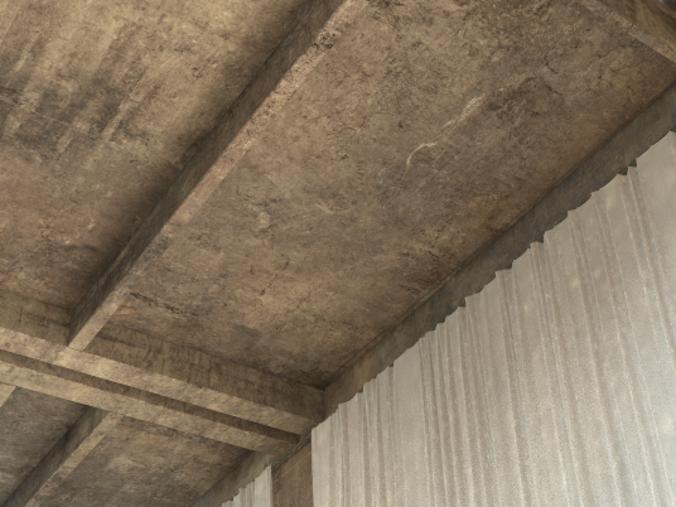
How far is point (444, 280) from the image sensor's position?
44.8 ft

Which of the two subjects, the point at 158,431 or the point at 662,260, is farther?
the point at 158,431

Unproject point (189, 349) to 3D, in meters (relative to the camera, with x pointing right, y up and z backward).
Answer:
(-1.91, -1.26, -14.62)

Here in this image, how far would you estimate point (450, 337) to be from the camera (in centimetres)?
1286

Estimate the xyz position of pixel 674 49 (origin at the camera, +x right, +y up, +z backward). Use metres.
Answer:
(3.11, 1.89, -10.14)

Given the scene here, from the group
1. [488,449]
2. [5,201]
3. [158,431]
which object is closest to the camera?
[488,449]

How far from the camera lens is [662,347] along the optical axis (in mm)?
9814

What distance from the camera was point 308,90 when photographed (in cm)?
1124

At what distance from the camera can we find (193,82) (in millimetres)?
11143

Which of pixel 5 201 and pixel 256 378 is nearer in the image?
pixel 5 201

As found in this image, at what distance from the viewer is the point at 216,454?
16.8 metres

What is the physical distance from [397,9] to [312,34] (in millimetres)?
923

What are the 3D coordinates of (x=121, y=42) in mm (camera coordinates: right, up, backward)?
(-2004, 1964, -10757)

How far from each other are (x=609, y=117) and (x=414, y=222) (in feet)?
8.42

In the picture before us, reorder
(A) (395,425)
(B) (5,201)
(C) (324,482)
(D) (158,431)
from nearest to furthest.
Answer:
(B) (5,201), (A) (395,425), (C) (324,482), (D) (158,431)

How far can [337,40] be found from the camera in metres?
10.8

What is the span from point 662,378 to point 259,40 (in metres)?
4.92

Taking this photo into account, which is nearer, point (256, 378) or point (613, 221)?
point (613, 221)

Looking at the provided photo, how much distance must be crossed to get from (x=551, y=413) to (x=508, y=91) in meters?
3.29

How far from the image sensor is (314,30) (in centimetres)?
1010

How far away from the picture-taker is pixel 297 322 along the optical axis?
14252 mm

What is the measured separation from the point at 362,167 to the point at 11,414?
6.78m

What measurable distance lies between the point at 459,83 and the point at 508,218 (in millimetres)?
2187
